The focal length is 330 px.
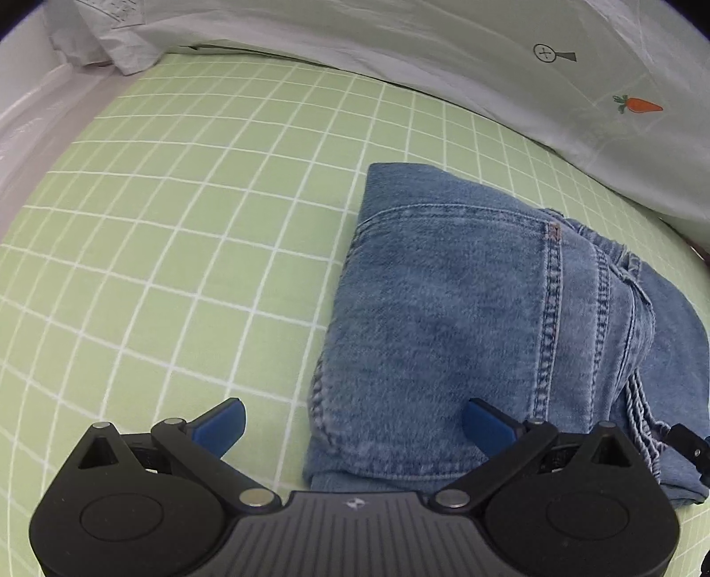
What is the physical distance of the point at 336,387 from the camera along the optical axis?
145 mm

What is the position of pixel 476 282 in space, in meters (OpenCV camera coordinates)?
(0.061, -0.020, 0.156)

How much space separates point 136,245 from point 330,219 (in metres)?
0.140

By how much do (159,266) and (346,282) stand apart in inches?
4.95

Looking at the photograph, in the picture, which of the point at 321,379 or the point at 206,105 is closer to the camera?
the point at 321,379

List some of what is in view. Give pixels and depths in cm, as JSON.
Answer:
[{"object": "green checked sheet", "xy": [178, 222], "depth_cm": 20.3}]

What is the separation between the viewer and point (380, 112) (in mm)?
298

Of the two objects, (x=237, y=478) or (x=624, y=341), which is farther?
(x=624, y=341)

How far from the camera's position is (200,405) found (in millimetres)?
163

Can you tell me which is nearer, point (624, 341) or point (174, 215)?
point (624, 341)

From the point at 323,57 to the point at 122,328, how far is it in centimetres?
37.8

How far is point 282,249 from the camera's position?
0.210 m

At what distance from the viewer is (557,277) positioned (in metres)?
0.154

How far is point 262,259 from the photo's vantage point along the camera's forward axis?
0.204 metres

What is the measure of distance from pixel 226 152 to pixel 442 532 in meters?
0.287

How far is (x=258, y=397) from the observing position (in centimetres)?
17.2

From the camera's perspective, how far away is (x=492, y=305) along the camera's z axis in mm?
154

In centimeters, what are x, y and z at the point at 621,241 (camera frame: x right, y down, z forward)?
(34.6, -10.6, 31.6)
